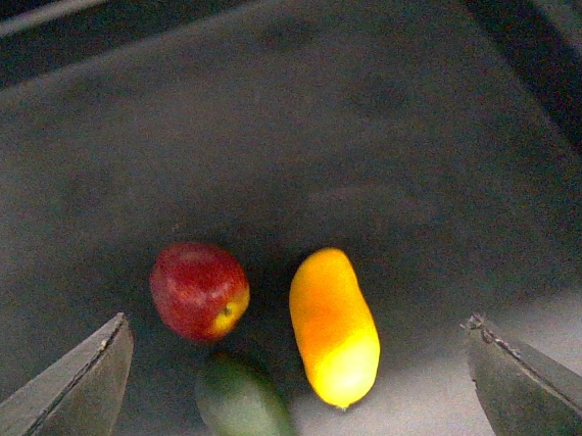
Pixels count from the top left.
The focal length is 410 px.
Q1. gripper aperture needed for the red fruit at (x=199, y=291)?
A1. 2.9 inches or so.

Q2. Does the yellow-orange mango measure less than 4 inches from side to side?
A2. Yes.

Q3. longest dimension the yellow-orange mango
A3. I'd put the yellow-orange mango at 4.1 inches.

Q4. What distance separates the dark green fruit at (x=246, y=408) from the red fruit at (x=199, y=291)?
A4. Around 3.2 inches.

